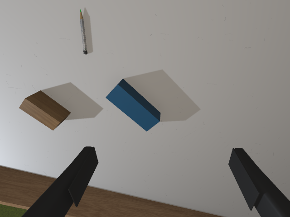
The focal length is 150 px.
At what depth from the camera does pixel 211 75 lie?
361 mm

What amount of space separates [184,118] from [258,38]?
0.837ft

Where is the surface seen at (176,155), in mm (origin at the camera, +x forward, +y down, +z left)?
(504, 158, -108)

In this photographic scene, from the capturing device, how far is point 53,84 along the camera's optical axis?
0.440 meters

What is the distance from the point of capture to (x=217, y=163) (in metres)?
0.498

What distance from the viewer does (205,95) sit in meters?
0.388

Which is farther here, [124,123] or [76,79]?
[124,123]

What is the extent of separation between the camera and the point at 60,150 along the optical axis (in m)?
0.566

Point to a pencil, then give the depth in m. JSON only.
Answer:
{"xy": [83, 33], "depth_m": 0.355}

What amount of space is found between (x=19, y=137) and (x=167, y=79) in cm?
54.0

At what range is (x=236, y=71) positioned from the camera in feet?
1.139

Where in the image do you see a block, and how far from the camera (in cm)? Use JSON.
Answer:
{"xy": [134, 105], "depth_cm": 38.3}

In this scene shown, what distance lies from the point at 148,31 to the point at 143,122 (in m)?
0.219

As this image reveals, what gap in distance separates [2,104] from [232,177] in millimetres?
780

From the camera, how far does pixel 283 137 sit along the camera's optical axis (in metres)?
0.414

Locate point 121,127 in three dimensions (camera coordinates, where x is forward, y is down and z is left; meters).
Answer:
(0.480, 0.061, 0.070)

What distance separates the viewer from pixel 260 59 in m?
0.326
